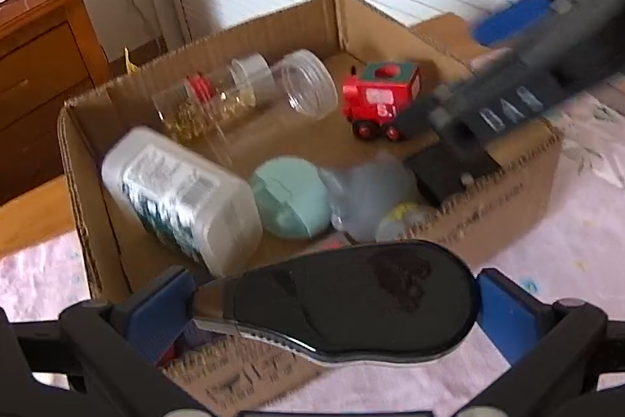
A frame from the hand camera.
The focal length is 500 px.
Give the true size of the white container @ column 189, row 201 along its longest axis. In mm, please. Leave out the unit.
102
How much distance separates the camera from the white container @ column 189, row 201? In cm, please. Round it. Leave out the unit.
25
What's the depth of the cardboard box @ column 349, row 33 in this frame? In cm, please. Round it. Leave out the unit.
43
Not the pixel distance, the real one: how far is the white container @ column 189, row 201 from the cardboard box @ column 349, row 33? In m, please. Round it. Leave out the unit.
0.24
